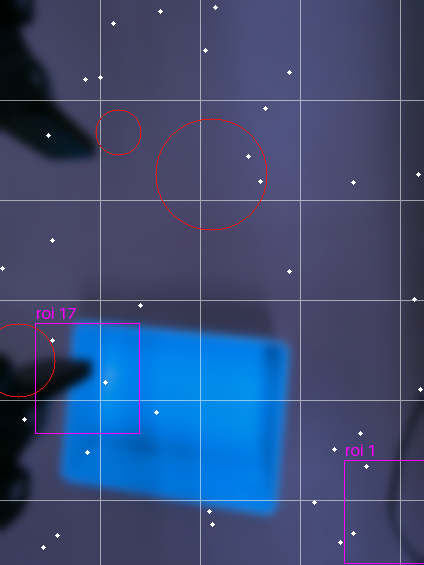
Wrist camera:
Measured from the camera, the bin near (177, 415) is 0.587 m away.
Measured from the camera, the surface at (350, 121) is 0.564 m away.
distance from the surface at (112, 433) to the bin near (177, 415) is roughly 0.123 m
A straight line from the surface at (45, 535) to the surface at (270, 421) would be 0.464 m long.
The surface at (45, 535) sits 0.615 m from the camera.
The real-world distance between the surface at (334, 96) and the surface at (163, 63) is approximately 0.307 m.
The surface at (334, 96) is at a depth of 0.569 m.
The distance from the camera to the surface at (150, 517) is 0.591 m.
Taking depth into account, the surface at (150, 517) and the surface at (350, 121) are 0.758 m apart.
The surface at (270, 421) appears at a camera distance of 0.558 m.
